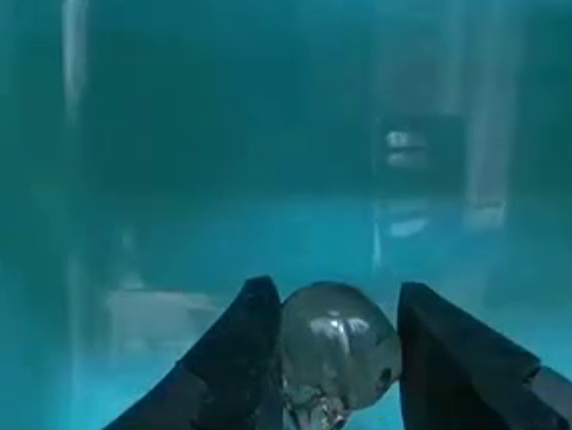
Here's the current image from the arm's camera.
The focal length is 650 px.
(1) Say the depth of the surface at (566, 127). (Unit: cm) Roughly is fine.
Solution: Approximately 12 cm.
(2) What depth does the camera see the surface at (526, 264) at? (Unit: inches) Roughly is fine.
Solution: The surface at (526, 264) sits about 5 in away.
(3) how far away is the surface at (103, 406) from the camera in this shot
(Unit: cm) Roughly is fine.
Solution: I'd say 13 cm.
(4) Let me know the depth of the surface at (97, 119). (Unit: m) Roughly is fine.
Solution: 0.11 m, roughly.
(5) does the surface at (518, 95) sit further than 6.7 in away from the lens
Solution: nope
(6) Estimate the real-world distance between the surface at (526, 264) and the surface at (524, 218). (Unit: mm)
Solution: Estimated: 10 mm.
